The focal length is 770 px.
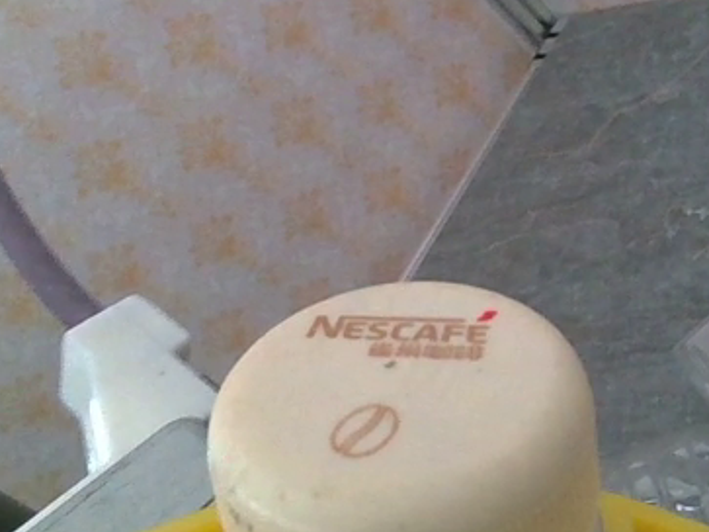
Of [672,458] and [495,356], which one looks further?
[672,458]

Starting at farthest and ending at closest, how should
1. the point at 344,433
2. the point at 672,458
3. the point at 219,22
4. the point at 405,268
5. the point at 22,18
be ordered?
the point at 405,268 → the point at 219,22 → the point at 22,18 → the point at 672,458 → the point at 344,433

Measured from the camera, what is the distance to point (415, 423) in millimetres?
63

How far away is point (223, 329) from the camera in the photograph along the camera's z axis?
0.788 m

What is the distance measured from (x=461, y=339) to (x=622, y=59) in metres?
0.666

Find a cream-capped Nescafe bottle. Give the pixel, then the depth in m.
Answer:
(399,429), 0.062 m

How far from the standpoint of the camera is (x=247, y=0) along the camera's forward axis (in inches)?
29.02

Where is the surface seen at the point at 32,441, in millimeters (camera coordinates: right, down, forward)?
(-291, 159, 735)

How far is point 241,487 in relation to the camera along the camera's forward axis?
0.204 ft

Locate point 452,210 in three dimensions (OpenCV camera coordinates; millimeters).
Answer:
(99, -56, 761)

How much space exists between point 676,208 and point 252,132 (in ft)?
1.373

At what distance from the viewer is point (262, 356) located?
74 mm

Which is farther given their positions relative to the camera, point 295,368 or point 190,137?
point 190,137

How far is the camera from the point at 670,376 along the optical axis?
449 millimetres

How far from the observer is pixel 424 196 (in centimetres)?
85.1

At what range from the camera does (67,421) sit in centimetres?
74.4

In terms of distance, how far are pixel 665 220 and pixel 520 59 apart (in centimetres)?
40.8
